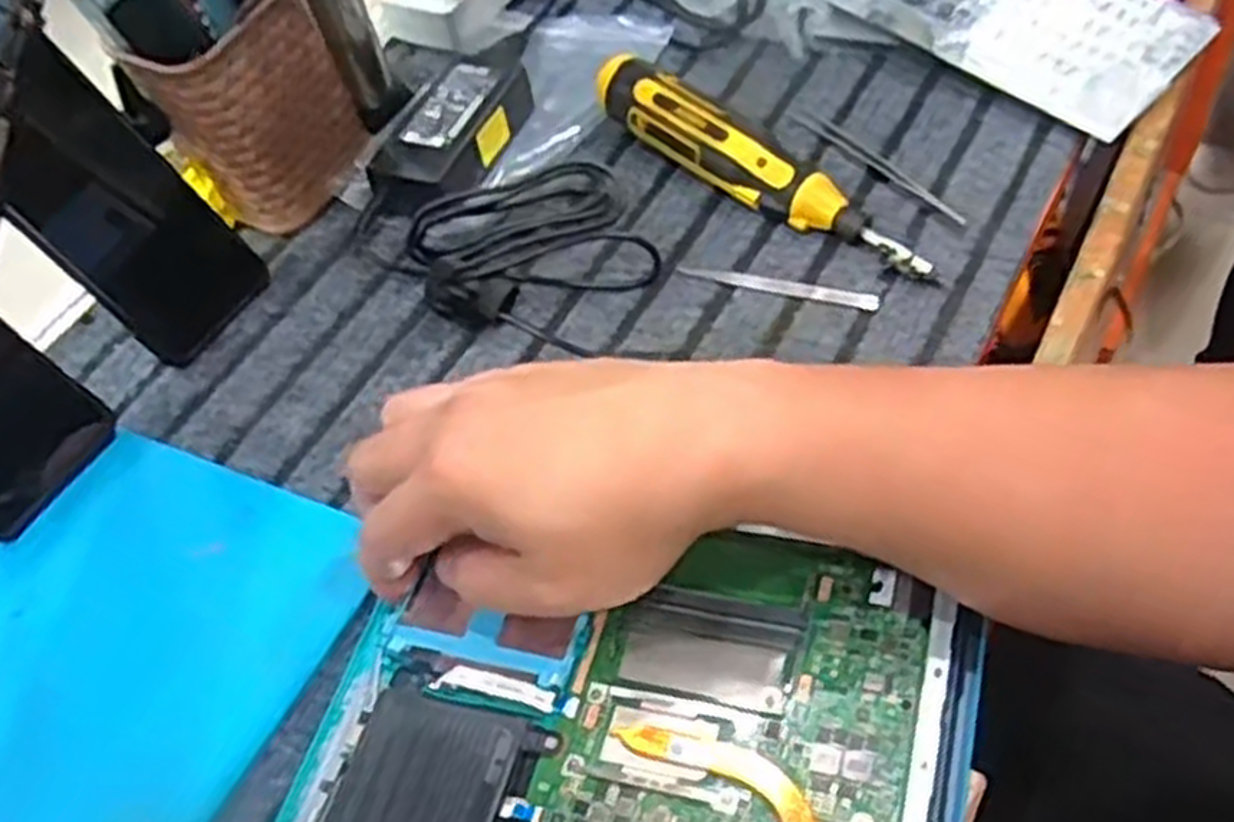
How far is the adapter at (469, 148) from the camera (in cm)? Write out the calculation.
Edge pixels: (459, 59), (620, 293)
Actual size across the line of sight ~ 15.1 cm
Size in pixels = sqrt((620 - 459)**2 + (293 - 59)**2) = 284 px
Focal length ~ 1050 px
Depth = focal length * actual size / size in pixels = 1050 * 15.1 / 284 = 55.8 cm
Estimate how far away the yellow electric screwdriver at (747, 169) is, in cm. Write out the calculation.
Edge pixels: (597, 75), (938, 279)
Actual size across the line of sight ~ 20.3 cm
Size in pixels = sqrt((938 - 597)**2 + (279 - 75)**2) = 397 px
Depth = focal length * actual size / size in pixels = 1050 * 20.3 / 397 = 53.7 cm
